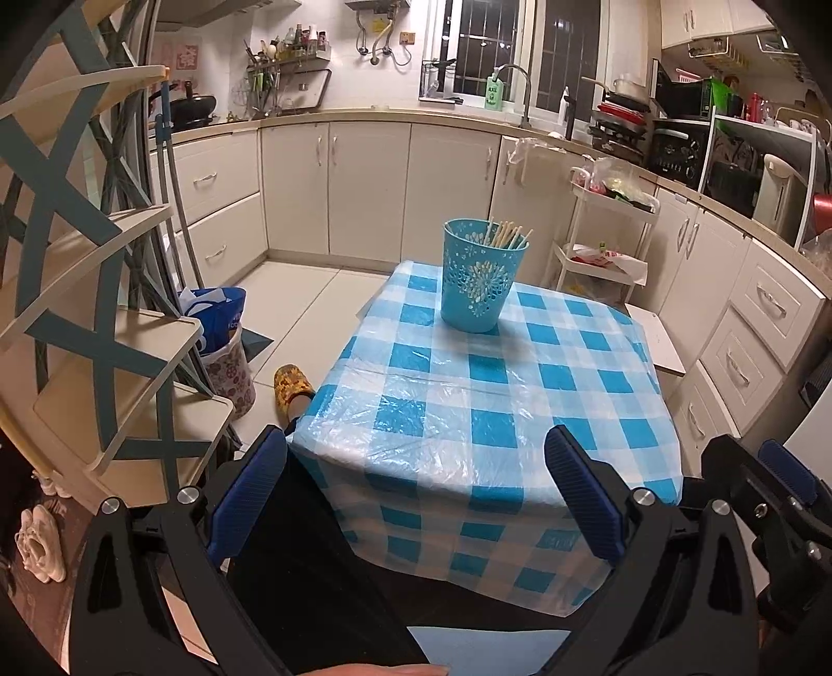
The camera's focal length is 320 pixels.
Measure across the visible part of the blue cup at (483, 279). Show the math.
Real span: about 11.8 cm
Edges: (443, 263), (508, 290)
Span in pixels = sqrt((508 - 443)^2 + (290 - 263)^2) = 70 px
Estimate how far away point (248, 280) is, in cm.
153.0
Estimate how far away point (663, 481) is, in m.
0.313
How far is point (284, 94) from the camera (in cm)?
146.5
